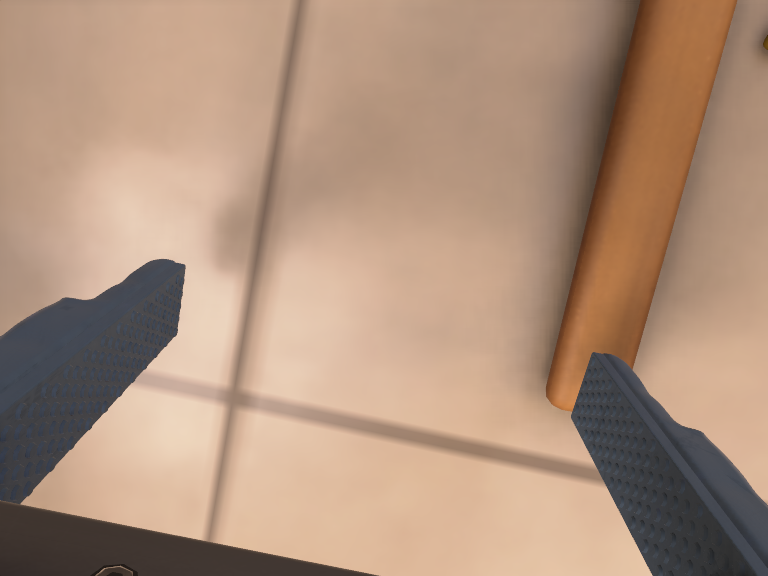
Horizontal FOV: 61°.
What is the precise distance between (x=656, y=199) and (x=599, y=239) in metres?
0.021

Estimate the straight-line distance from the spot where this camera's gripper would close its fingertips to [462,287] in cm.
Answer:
4.6

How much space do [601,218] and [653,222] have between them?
0.016 meters

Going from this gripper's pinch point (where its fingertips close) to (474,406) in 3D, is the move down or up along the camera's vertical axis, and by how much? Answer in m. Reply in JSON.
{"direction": "down", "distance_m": 0.028}

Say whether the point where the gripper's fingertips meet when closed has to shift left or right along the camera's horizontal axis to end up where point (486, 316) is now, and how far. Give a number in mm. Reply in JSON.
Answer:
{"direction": "right", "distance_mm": 38}

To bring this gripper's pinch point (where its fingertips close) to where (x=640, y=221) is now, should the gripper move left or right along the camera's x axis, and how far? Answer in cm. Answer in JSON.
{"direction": "right", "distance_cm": 8.4}

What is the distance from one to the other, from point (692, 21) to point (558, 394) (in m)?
0.127

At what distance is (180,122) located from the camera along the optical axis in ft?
0.739

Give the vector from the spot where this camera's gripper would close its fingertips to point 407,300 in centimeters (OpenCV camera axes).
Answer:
(0.9, -1.3, 3.4)

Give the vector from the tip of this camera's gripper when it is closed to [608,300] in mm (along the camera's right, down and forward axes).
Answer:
(76, -13, 14)

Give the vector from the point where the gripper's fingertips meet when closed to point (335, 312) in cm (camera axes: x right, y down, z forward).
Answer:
(-1.8, -0.8, 3.6)

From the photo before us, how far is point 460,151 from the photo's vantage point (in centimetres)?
22.5

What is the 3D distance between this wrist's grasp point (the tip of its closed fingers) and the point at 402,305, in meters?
0.037

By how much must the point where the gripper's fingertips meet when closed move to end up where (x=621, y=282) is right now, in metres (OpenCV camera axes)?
(0.080, -0.019, 0.012)

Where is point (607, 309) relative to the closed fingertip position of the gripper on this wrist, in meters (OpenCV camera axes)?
(0.076, -0.010, 0.015)

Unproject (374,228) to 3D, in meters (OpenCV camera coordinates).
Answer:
(-0.003, -0.021, 0.234)

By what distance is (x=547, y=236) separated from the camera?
0.233 metres

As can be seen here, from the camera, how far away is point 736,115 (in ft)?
0.720

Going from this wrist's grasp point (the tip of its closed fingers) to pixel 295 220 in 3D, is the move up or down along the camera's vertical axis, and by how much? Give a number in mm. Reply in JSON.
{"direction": "up", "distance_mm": 41}

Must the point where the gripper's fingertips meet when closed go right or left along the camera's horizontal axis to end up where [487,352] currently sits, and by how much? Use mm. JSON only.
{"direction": "right", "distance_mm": 39}
